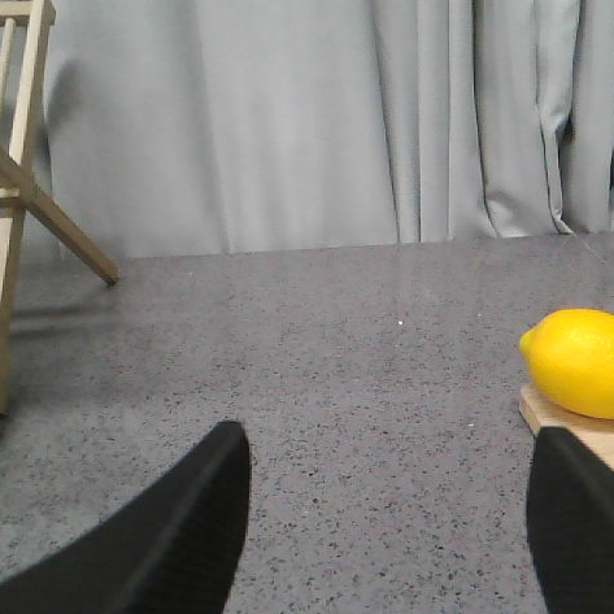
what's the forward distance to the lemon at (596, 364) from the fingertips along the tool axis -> 22.8 cm
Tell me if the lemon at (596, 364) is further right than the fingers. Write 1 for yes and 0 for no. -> 1
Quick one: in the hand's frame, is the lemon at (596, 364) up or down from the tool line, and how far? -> 9.9 cm down
